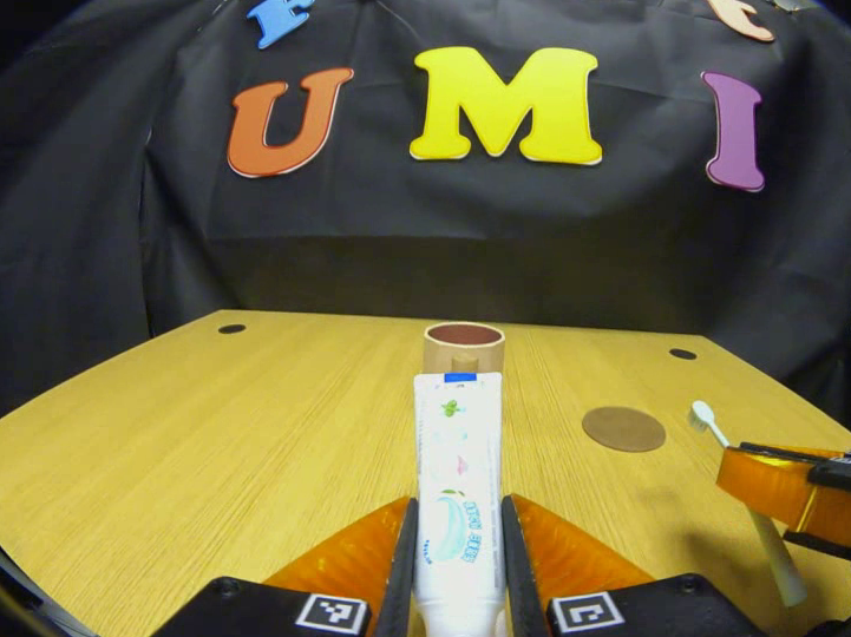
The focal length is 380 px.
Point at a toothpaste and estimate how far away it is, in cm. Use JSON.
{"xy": [459, 507], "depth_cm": 12.1}
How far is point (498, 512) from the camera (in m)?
0.12
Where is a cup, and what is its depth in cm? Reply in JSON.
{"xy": [465, 348], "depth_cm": 30.9}
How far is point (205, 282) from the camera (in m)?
0.67
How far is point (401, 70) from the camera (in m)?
0.52
